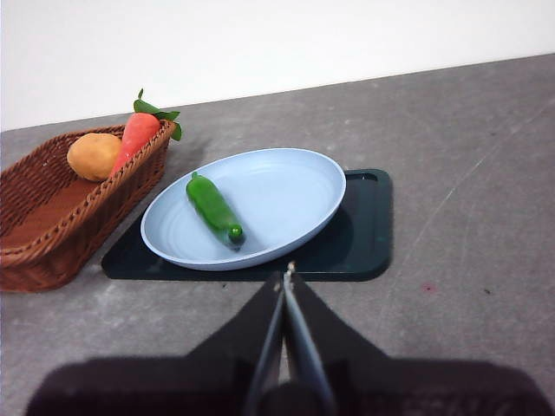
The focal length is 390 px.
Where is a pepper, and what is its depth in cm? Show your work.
Position in the image: (211, 205)
Endpoints: (202, 218), (227, 202)
Span in pixels = √((227 - 202)² + (218 - 202)²) = 30 px
Real span ≈ 2.7 cm
Distance = focal length × real span / span in pixels = 390 × 2.7 / 30 = 35.1 cm
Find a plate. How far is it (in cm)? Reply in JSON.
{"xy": [284, 194], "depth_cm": 40.4}
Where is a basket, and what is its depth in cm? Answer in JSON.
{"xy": [58, 237], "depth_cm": 31.8}
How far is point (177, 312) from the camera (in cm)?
30.7
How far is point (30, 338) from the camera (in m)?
0.315
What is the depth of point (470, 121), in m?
0.475
